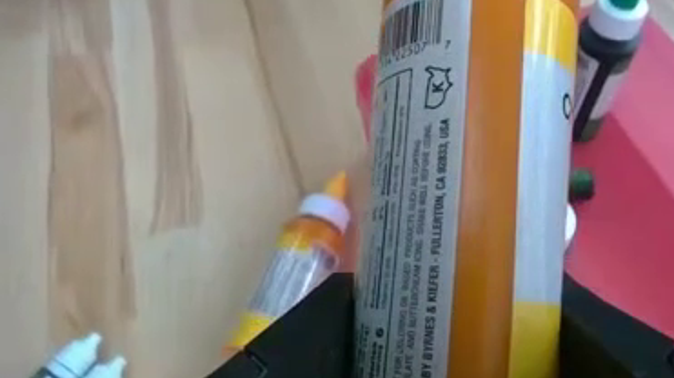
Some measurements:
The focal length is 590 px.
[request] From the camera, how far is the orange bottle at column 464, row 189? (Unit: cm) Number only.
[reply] 8.2
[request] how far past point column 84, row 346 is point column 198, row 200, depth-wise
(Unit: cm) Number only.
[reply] 6.3
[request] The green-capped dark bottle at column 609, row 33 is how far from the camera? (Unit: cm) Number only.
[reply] 30.2
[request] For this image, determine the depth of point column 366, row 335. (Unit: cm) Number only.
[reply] 8.7
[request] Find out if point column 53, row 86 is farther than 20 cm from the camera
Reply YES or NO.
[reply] YES
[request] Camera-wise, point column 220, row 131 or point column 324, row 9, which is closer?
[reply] point column 220, row 131
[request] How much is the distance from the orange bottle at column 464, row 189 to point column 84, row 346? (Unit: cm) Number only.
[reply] 26.2
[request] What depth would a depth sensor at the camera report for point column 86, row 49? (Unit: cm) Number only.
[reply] 43.6
